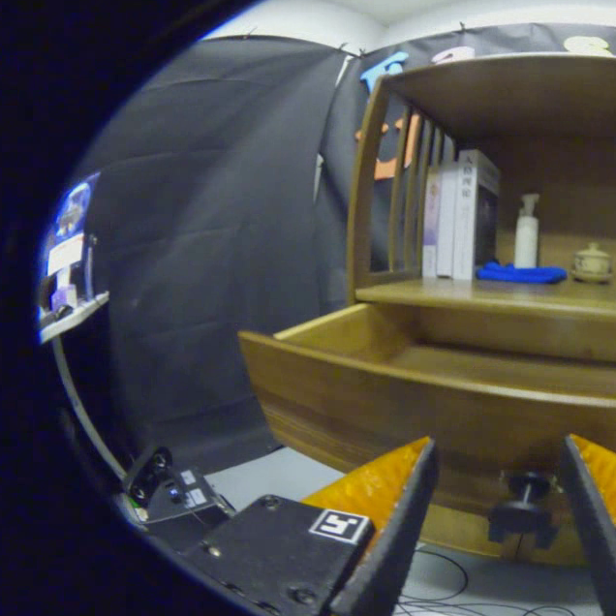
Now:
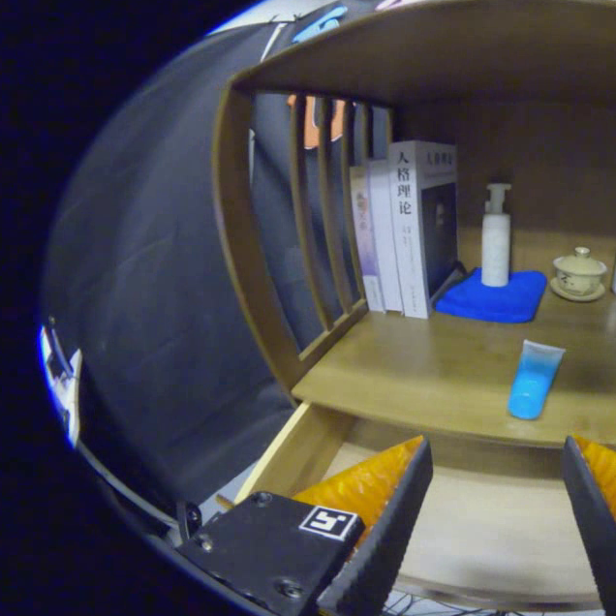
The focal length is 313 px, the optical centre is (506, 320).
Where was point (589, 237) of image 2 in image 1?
[598, 238]
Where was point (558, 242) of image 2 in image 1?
[574, 242]
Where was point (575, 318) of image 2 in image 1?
[590, 294]
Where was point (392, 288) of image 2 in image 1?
[446, 255]
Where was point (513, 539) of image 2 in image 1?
hidden
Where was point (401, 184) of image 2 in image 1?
[465, 177]
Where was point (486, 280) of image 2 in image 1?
[518, 265]
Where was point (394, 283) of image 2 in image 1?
[449, 250]
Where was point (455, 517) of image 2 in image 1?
hidden
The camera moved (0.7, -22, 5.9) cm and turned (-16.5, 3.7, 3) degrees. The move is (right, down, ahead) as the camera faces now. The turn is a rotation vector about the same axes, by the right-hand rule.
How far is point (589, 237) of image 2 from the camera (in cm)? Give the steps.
In image 1: (598, 238)
Lens distortion: too large to triangulate
Estimated depth ≈ 48.9 cm
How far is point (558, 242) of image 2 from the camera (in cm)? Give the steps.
In image 1: (574, 242)
Lens distortion: too large to triangulate
Estimated depth ≈ 50.3 cm
